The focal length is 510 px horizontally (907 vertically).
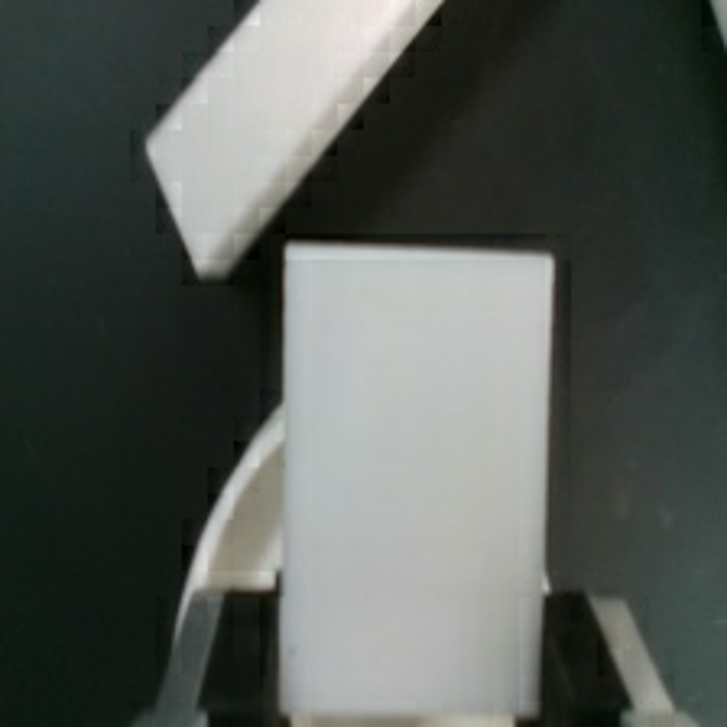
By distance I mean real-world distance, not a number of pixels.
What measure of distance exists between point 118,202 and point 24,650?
0.081m

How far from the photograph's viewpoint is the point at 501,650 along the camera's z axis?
104 millimetres

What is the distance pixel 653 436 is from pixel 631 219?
0.039 meters

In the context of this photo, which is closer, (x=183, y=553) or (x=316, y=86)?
(x=316, y=86)

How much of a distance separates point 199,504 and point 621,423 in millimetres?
132

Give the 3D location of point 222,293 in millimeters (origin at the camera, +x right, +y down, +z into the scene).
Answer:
(-44, -11, 153)

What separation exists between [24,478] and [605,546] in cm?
17.8

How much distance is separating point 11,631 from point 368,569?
12.1cm

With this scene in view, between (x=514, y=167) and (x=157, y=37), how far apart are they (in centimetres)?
10.7

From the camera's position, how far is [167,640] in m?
0.157

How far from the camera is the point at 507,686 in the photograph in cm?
10.4

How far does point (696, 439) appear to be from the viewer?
16.4 cm

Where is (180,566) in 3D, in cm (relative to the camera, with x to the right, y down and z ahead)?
(-5.7, 3.6, 15.6)

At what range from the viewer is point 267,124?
0.121m

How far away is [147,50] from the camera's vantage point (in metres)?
0.148

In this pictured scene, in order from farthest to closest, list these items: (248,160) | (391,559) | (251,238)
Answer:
(251,238) > (248,160) > (391,559)

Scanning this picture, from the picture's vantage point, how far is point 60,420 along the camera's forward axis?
0.152 metres

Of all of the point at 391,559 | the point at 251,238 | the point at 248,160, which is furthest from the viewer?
the point at 251,238

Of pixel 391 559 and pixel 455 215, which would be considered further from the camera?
pixel 455 215

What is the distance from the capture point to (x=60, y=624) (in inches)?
6.08

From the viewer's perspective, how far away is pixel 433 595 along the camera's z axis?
0.335 ft

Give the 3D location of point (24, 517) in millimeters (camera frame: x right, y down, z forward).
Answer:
(-102, 27, 152)

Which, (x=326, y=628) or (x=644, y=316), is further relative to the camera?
(x=644, y=316)
